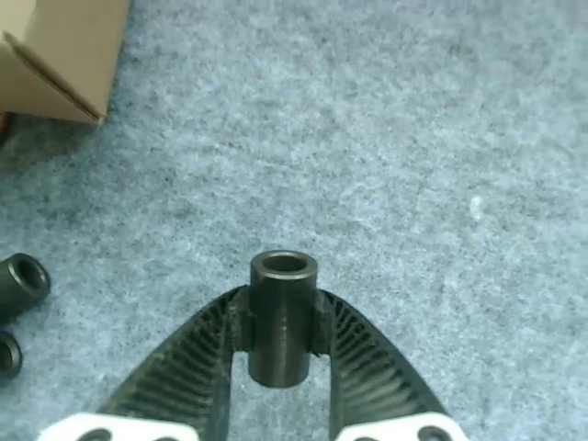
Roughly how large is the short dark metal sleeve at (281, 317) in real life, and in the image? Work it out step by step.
True span: about 3.8 cm
Edge pixels: (278, 387), (284, 251)
Apparent span = sqrt((284 - 278)^2 + (387 - 251)^2) = 136 px
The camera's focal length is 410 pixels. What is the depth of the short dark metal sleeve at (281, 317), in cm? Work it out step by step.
Depth = focal length * true span / apparent span = 410 * 3.8 / 136 = 11.5 cm
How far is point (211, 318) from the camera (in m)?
0.107
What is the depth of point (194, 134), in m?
0.161
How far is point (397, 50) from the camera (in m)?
0.166
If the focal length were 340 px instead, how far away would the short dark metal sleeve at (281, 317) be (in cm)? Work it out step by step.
Depth = focal length * true span / apparent span = 340 * 3.8 / 136 = 9.5 cm
